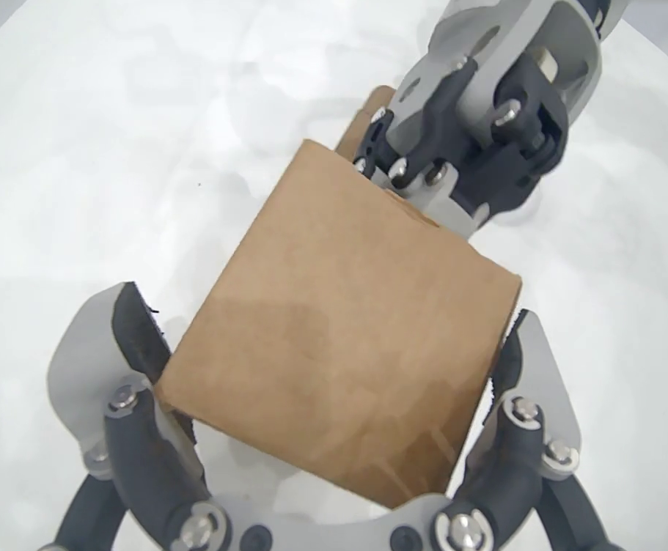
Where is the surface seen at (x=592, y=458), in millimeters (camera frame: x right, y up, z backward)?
(160, -113, -202)

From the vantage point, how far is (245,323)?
90mm

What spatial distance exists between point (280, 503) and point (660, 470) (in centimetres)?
25.8

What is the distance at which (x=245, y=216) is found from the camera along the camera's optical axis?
0.186 m

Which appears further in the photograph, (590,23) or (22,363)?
(22,363)

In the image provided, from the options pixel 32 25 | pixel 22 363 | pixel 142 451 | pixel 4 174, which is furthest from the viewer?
pixel 32 25

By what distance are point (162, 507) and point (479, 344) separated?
0.302ft

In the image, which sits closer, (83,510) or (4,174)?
(83,510)

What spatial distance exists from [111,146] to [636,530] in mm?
377

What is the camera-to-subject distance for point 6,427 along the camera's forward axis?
0.127m

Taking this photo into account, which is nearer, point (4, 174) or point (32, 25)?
point (4, 174)

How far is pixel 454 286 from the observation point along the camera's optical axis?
0.109 meters

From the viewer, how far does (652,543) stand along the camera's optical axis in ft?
0.640

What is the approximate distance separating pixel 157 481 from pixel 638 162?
1.444ft

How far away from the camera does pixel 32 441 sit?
128mm

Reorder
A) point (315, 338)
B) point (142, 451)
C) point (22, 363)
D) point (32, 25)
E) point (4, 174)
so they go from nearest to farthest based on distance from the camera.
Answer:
point (142, 451) < point (315, 338) < point (22, 363) < point (4, 174) < point (32, 25)

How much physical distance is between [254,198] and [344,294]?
112 mm

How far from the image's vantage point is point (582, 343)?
229mm

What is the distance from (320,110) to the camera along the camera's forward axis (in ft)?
0.734

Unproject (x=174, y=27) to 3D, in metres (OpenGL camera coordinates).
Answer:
(-0.096, 0.149, -0.211)

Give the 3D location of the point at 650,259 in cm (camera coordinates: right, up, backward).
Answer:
(26.6, 1.5, -28.2)

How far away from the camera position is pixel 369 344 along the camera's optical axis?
9.7 cm

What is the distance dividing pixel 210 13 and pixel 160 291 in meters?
0.183
